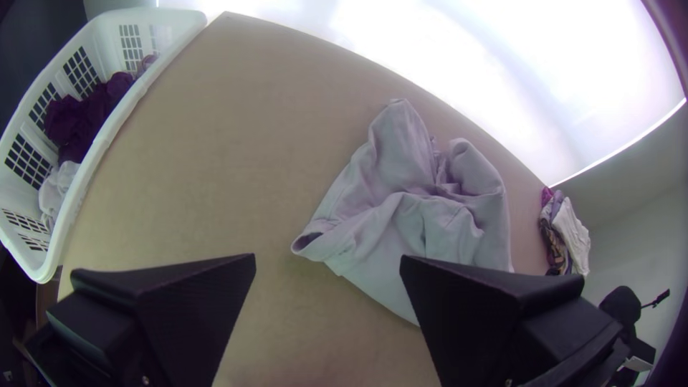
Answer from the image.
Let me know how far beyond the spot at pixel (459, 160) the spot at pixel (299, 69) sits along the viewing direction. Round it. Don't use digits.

six centimetres

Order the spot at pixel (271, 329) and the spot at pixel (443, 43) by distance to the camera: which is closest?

the spot at pixel (271, 329)

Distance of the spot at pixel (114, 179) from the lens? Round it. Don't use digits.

twenty-three centimetres

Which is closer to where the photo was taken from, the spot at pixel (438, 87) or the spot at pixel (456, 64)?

the spot at pixel (456, 64)

